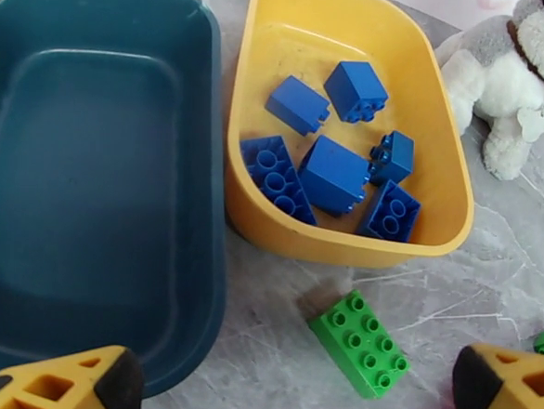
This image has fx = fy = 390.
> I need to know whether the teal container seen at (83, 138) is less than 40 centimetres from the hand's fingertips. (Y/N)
Y
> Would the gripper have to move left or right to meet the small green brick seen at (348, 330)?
right
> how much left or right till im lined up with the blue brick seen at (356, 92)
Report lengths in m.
right by 0.041 metres
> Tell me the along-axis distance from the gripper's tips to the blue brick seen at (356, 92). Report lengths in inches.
roughly 9.1 inches
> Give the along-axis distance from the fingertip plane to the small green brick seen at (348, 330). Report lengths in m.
roughly 0.092 metres
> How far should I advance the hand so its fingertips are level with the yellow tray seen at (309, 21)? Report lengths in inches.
roughly 12.4 inches
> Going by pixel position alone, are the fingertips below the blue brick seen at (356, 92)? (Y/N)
Y
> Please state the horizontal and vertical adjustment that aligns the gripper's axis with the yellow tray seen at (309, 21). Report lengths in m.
right by 0.007 metres / up by 0.056 metres
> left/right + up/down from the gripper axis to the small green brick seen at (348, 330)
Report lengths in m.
right by 0.026 metres / down by 0.092 metres
